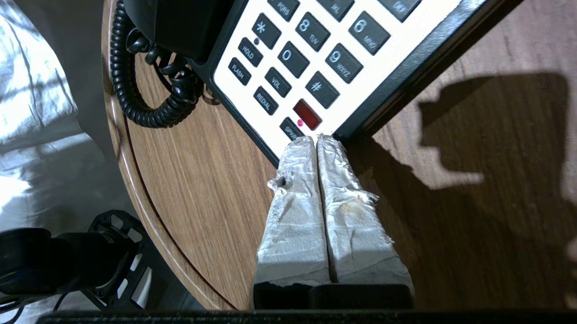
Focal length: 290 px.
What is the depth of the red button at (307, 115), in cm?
14.0
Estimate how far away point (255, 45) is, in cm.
14.6
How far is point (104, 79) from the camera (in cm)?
26.0
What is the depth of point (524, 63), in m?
0.124
